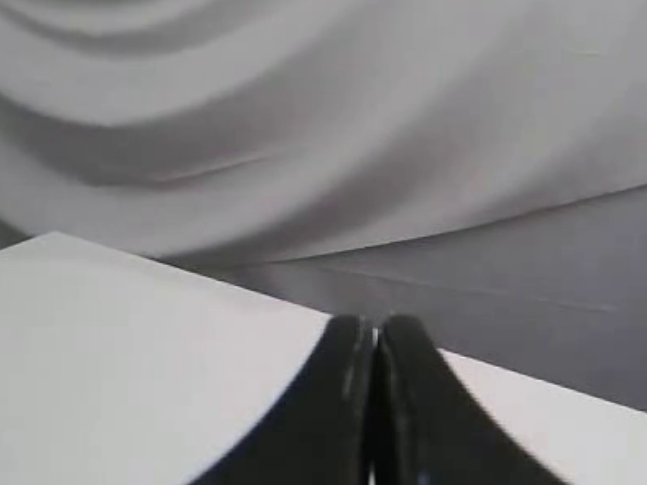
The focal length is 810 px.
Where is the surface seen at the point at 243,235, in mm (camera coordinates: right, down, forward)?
(-141, -12, 1446)

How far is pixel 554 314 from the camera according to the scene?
4.065 ft

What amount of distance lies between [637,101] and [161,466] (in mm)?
752

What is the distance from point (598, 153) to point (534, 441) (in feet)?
1.804

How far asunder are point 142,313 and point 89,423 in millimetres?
205

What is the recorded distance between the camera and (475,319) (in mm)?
1328

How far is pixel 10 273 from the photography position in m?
1.049

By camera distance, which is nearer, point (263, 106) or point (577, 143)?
point (577, 143)

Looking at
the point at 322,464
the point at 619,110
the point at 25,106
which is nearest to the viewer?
the point at 322,464

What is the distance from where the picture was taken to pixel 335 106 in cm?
127.4

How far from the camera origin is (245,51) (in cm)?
128.3

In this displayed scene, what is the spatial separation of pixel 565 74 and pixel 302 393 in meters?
1.071

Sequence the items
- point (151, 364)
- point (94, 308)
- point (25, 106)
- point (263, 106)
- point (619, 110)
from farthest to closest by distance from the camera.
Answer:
point (25, 106) → point (263, 106) → point (619, 110) → point (94, 308) → point (151, 364)

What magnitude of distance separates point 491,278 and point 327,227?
0.289m

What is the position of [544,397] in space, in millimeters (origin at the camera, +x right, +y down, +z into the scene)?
(200, 139, 737)

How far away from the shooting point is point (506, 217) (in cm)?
121.5

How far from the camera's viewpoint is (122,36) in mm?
1354

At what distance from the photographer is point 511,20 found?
108.8 cm

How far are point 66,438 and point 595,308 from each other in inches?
31.09

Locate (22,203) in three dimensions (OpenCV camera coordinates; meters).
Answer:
(-0.597, -0.080, 1.648)

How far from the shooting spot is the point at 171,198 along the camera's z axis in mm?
1495

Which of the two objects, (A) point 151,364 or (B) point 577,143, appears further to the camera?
(B) point 577,143

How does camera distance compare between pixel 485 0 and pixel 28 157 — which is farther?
pixel 28 157
